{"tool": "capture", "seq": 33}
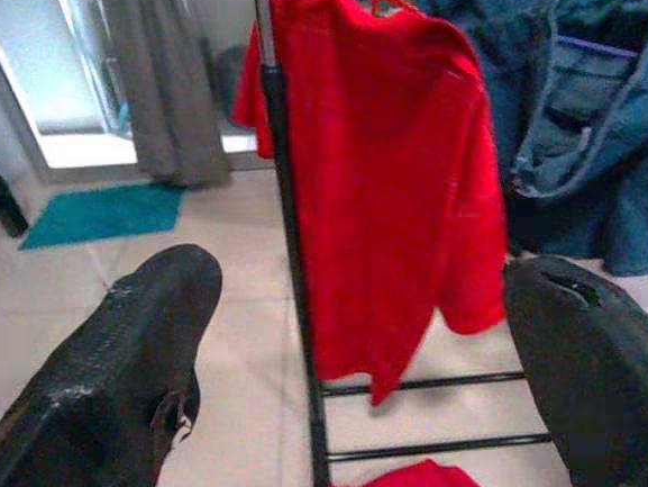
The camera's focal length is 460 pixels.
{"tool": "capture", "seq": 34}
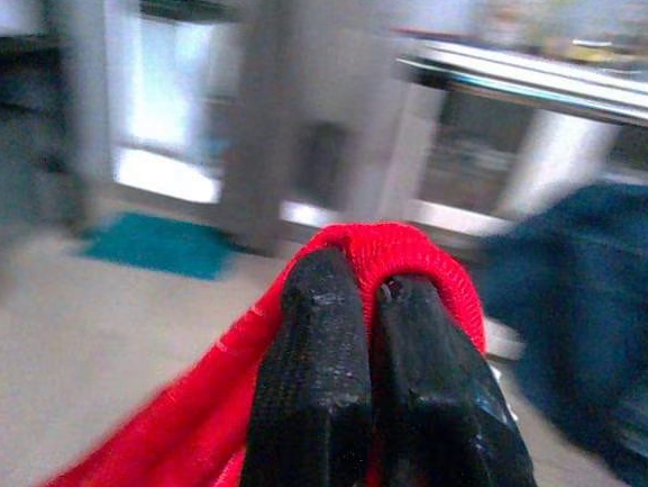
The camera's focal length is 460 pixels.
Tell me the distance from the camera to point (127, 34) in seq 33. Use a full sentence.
Seen from the camera, point (127, 34) in seq 33 lies at a depth of 121.3 cm.
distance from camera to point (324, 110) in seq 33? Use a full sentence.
The estimated depth of point (324, 110) in seq 33 from the camera is 49.6 cm.
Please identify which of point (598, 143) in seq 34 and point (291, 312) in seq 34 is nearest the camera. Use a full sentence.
In the comparison between point (598, 143) in seq 34 and point (291, 312) in seq 34, the closer to the camera is point (291, 312) in seq 34.
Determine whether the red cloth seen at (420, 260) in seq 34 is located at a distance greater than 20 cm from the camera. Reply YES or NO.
NO
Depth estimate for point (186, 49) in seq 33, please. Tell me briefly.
Point (186, 49) in seq 33 is at a depth of 127.3 cm.
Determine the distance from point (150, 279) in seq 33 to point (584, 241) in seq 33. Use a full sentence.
The Euclidean distance from point (150, 279) in seq 33 to point (584, 241) in seq 33 measures 61.4 cm.
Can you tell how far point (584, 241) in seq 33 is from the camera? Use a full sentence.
The distance from the camera to point (584, 241) in seq 33 is 57.5 cm.
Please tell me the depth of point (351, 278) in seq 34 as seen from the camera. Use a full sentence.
As far as I can tell, point (351, 278) in seq 34 is 7.7 cm from the camera.
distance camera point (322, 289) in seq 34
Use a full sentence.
The photo places point (322, 289) in seq 34 at a depth of 7.2 cm.
